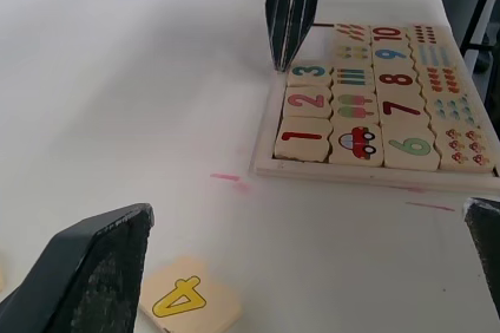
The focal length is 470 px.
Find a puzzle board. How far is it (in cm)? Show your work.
Pixel: (377, 104)
Endpoints: (269, 95), (484, 111)
Size in pixels = √((484 − 269)² + (111 − 95)²) = 216 px
Physical size ≈ 12.7 cm
Distance = focal length × physical size / size in pixels = 470 × 12.7 / 216 = 27.6 cm
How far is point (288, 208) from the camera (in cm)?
21.4
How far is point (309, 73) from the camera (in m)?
0.302
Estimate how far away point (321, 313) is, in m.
0.170
